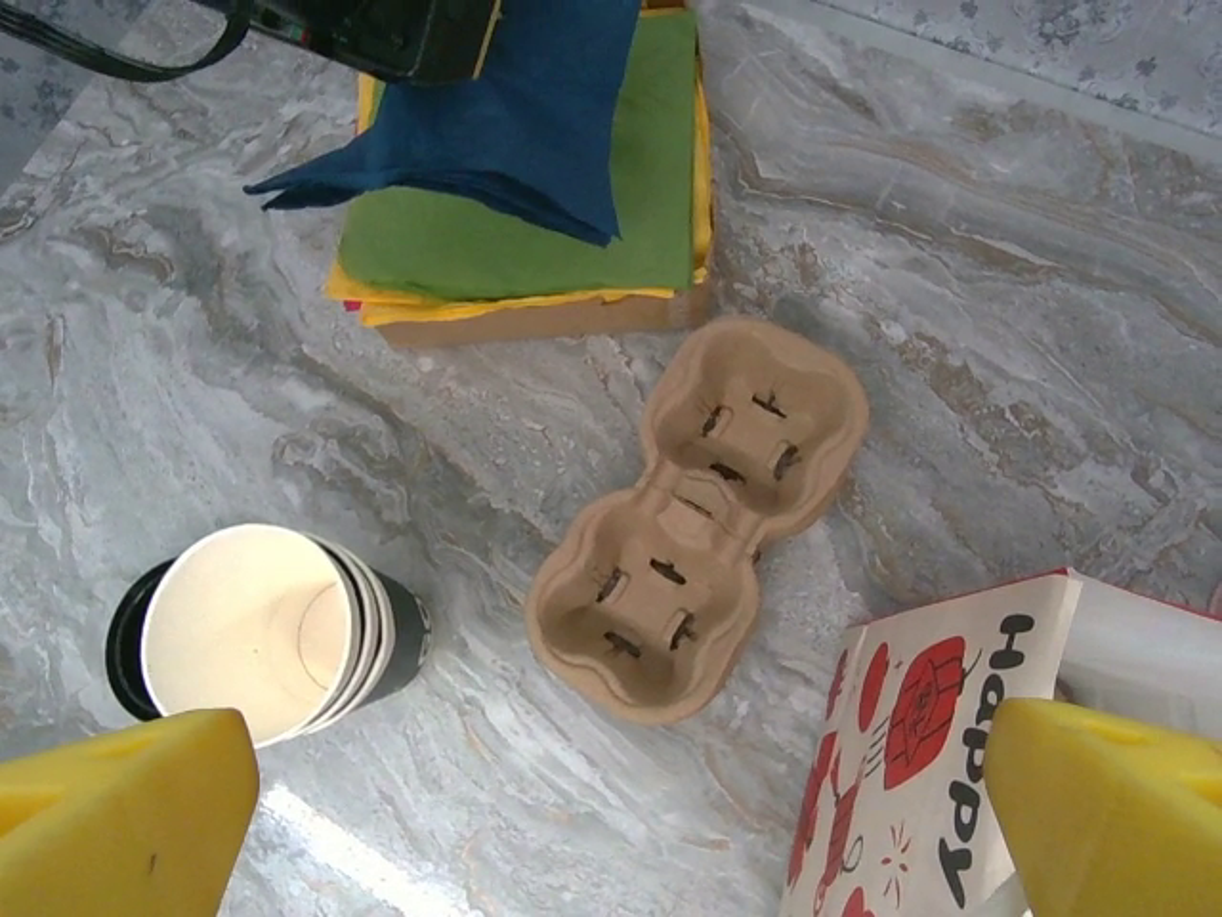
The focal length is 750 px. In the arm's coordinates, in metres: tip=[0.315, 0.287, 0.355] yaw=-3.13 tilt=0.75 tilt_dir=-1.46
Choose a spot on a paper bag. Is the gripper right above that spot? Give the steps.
Paper bag: pixel (927, 755)
Spot straight below the gripper: (673, 706)
Offset right in the image: about 0.074 m
Offset up in the image: about -0.013 m
Image right, in the arm's axes = (cos(yaw), sin(yaw)) = (cos(-3.13), sin(-3.13)) = (-1.000, -0.012)
Image up, in the arm's axes = (-sin(yaw), cos(yaw)) = (0.012, -1.000)
Move = offset right * image right + offset up * image up = 0.074 * (-1.000, -0.012) + (-0.013) * (0.012, -1.000) = (-0.074, 0.012) m
New position = tip + move = (0.315, 0.287) + (-0.074, 0.012) = (0.241, 0.299) m
Length of the move = sqrt((-0.074)^2 + 0.012^2) = 0.075 m
Lined up (within 0.02 m)? 0.075 >= 0.02, so no
